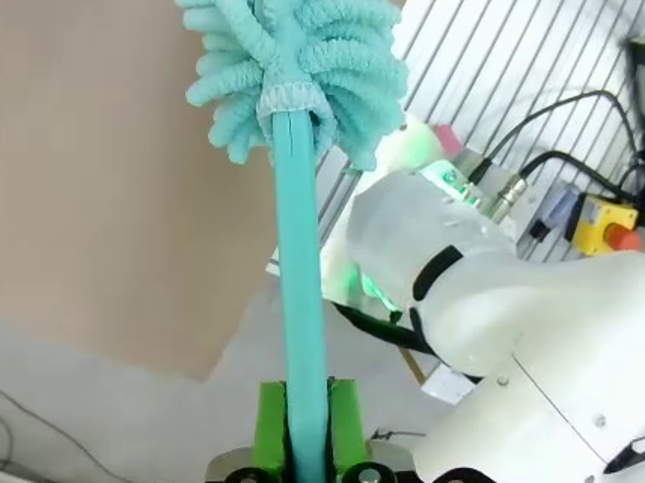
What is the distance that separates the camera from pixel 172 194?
0.439m

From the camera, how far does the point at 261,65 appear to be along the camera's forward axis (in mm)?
122

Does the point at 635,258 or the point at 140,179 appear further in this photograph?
the point at 140,179

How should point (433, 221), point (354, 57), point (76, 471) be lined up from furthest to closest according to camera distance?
point (76, 471) → point (433, 221) → point (354, 57)

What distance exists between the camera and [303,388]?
0.123 m

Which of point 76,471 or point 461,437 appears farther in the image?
point 76,471

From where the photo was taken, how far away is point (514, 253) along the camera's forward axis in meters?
0.479

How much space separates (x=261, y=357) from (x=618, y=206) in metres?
1.130

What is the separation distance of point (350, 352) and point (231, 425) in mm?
438

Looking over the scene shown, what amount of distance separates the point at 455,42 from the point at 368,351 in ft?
3.943

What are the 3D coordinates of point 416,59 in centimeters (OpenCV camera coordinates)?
(10.7, -20.2, 58.3)

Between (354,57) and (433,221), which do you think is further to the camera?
(433,221)

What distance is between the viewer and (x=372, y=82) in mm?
127

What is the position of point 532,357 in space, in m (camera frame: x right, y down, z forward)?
(0.142, 0.076, 0.345)

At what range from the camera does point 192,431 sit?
5.299 feet

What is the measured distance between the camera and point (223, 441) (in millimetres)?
1657

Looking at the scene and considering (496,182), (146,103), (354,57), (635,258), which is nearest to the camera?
(354,57)

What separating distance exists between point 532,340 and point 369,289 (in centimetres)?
30.5

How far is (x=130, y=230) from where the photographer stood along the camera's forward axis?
1.450 ft

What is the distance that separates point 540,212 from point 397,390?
117.1 cm

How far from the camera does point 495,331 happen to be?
0.410 meters

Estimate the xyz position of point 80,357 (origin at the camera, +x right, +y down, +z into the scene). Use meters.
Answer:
(-0.683, 0.330, 1.428)

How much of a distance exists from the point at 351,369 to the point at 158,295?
4.134 feet
